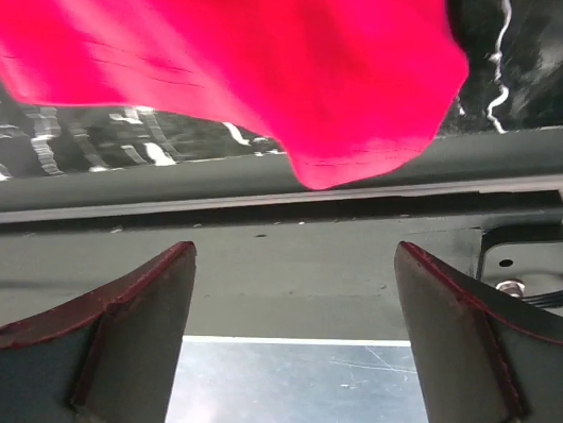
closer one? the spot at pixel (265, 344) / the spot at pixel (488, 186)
spot at pixel (488, 186)
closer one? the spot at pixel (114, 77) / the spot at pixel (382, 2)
spot at pixel (382, 2)
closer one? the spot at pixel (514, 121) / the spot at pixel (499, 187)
spot at pixel (514, 121)
